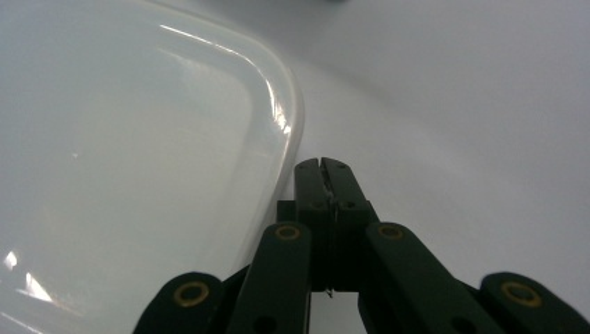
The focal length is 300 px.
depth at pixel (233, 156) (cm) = 16.0
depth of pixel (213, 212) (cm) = 15.6
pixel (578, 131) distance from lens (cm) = 15.5
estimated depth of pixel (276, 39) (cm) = 17.1
